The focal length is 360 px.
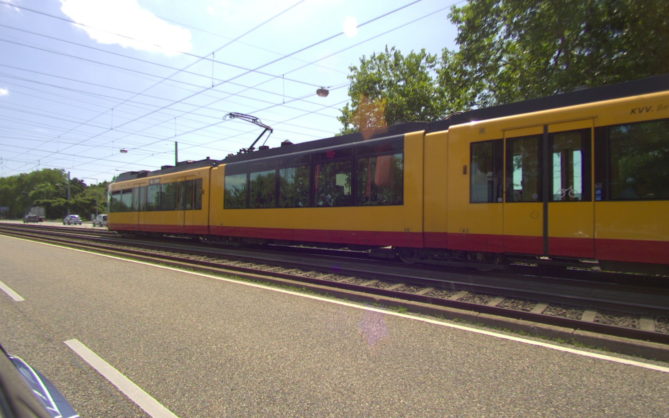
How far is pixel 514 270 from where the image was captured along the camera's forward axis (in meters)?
7.70

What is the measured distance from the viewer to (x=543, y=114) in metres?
7.16

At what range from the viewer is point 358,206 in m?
10.2

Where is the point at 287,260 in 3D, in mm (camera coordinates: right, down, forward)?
(-1461, 1562, 11212)

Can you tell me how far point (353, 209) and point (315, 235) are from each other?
1.66 m

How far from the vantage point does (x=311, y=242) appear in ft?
37.5

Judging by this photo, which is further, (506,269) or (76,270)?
(76,270)

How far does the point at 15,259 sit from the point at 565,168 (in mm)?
16164

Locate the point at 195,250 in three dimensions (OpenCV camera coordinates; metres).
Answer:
(-5.74, 1.67, 14.77)

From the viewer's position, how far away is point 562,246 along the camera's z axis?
22.6 ft

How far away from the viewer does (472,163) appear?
8026 millimetres

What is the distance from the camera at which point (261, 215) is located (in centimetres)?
1272

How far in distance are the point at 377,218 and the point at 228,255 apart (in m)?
5.62

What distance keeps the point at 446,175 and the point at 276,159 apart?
18.6 feet

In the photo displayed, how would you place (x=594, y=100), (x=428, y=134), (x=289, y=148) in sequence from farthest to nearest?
(x=289, y=148)
(x=428, y=134)
(x=594, y=100)

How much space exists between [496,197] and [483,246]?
42.1 inches

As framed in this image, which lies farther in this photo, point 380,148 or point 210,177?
point 210,177

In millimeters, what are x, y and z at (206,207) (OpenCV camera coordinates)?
(-5365, -50, 15040)

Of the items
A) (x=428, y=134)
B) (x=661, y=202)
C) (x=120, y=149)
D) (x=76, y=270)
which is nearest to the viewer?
(x=661, y=202)

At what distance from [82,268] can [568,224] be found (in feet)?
38.4

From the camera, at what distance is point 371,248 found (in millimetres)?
10240

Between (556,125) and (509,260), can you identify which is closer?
(556,125)

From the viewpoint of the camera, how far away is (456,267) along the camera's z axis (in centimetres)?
873
